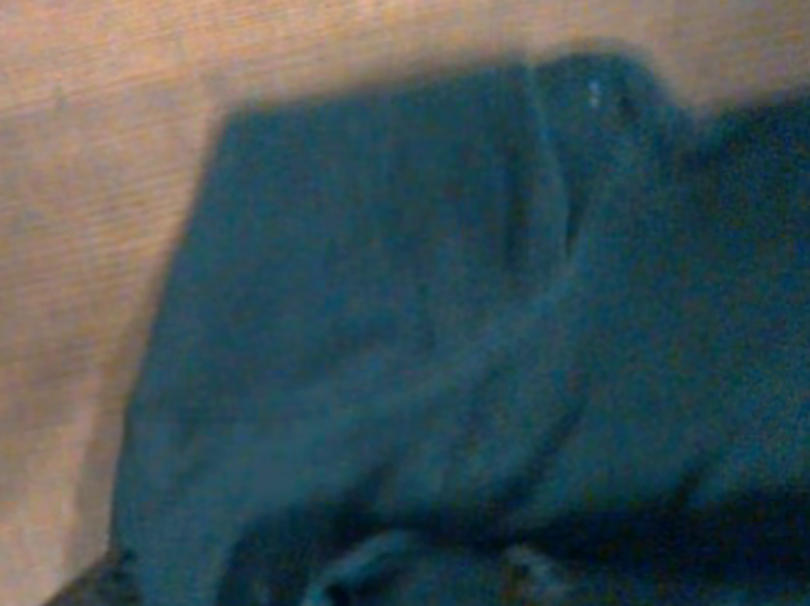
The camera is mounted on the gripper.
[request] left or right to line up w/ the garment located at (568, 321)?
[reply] Right
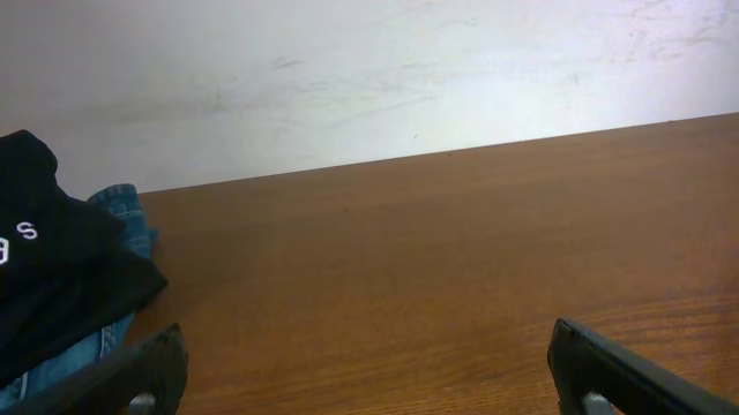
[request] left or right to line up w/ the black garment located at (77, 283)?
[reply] Left
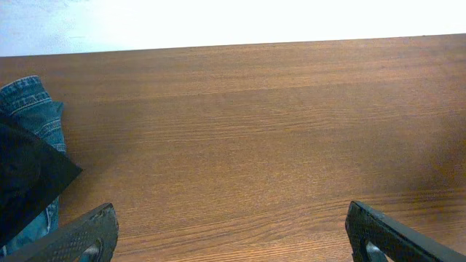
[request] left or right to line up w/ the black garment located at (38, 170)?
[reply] Left
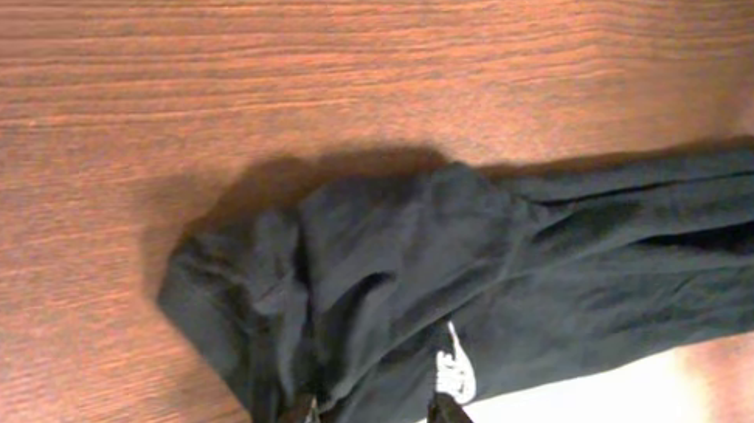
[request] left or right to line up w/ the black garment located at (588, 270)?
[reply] Right
